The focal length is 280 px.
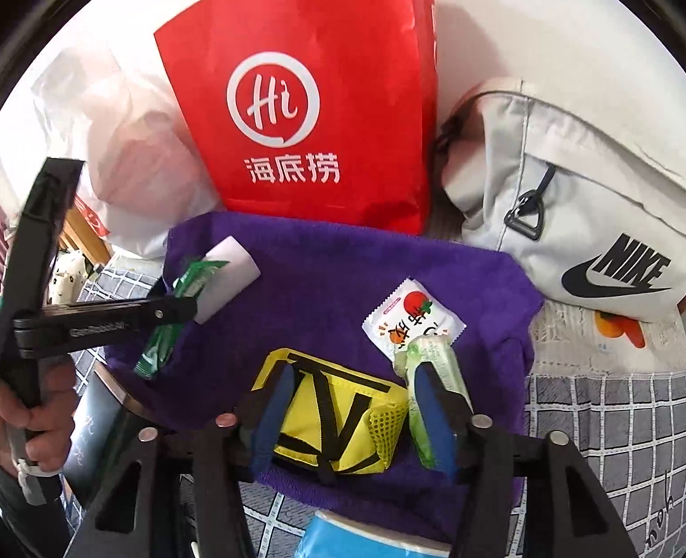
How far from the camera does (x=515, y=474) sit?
0.06 meters

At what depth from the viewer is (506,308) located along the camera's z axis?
17.6 cm

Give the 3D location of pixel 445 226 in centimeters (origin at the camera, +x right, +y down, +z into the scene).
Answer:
(11.0, -5.8, 28.1)

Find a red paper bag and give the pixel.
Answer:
(313,117)

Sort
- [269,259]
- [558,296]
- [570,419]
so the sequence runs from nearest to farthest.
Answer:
[570,419]
[558,296]
[269,259]

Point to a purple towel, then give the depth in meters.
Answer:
[326, 279], 0.250 meters

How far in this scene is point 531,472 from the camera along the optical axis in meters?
0.05

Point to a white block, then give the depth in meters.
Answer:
[227,279], 0.237 meters

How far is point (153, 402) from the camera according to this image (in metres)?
0.16

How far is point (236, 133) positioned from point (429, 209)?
0.651ft

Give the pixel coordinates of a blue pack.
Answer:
(371, 552)

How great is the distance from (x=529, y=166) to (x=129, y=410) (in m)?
0.34

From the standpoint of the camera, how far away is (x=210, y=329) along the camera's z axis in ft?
0.77

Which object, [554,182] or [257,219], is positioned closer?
[554,182]

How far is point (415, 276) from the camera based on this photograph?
0.753 feet

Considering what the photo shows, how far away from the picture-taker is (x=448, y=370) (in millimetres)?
130

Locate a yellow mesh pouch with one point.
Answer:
(335, 422)

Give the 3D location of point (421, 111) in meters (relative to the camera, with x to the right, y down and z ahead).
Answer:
(0.053, -0.117, 0.160)

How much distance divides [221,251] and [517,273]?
0.27m

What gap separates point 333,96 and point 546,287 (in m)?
0.23

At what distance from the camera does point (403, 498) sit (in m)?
0.13

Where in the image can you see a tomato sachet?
(411,319)

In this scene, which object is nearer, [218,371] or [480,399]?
[480,399]
